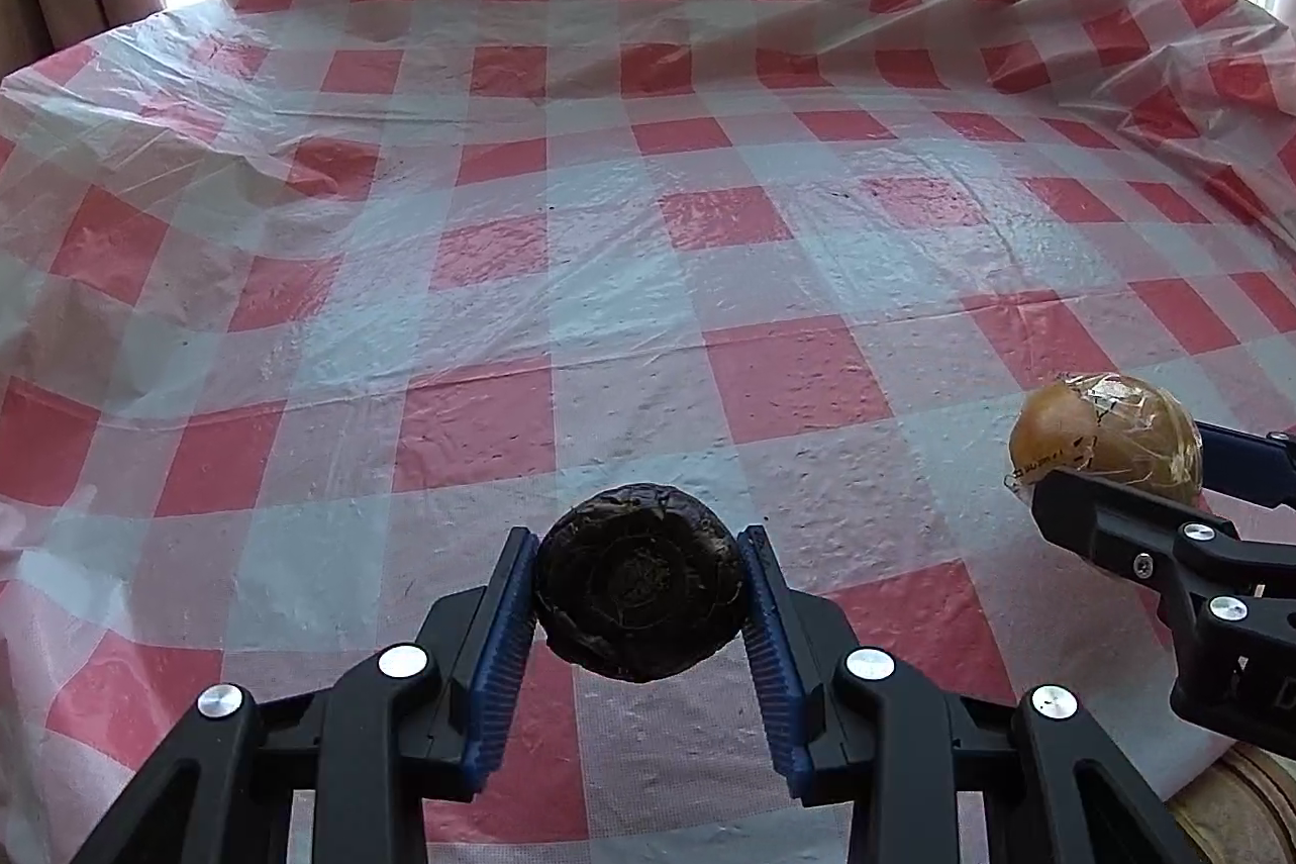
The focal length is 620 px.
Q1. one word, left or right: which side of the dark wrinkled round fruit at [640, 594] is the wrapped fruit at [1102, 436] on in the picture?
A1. right

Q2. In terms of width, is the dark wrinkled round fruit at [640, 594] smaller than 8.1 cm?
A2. yes

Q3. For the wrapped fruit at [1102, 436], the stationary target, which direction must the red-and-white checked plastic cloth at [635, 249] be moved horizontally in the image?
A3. right

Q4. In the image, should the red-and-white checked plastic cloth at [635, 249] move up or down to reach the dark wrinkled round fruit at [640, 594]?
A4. down

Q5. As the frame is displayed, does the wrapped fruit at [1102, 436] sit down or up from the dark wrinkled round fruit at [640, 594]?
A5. up

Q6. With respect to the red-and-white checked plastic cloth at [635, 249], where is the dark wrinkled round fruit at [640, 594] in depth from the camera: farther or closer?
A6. closer

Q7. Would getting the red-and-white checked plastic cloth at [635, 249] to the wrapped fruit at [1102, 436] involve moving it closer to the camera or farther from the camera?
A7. closer

